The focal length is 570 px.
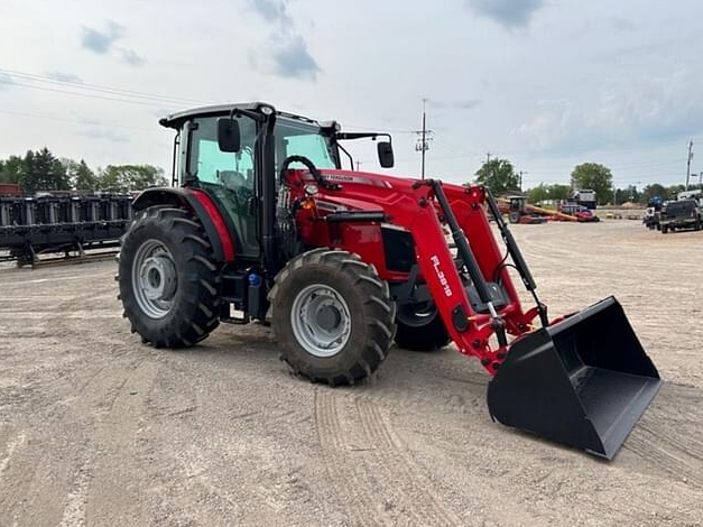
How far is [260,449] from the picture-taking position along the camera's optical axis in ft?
11.7

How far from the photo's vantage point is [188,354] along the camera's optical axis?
18.9 ft

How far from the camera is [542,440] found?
3.60 m

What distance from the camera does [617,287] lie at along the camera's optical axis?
10.3 metres

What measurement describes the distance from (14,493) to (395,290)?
3.32 meters

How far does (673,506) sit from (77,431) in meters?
3.62

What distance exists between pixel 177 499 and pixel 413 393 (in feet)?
7.06

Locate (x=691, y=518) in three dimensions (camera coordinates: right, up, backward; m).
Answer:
(1.64, -1.23, -2.74)

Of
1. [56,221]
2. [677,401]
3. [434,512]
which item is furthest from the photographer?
[56,221]

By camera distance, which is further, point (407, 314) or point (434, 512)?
point (407, 314)

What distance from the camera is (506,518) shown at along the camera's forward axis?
2.79 metres

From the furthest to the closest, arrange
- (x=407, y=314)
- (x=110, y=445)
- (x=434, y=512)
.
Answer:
(x=407, y=314)
(x=110, y=445)
(x=434, y=512)

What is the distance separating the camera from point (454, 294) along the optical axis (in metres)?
4.25

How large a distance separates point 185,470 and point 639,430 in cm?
292

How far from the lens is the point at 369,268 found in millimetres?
4503

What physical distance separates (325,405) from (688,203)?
29532 mm

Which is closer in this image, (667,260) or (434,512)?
(434,512)

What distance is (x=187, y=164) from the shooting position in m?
6.15

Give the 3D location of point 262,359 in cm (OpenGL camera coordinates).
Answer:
(-87, -94, -562)

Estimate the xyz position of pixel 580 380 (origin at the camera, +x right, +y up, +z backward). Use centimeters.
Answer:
(176, -90, -438)

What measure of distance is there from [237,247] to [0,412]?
247 cm

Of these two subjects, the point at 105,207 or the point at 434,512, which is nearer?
the point at 434,512

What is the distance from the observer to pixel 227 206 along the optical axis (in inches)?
229
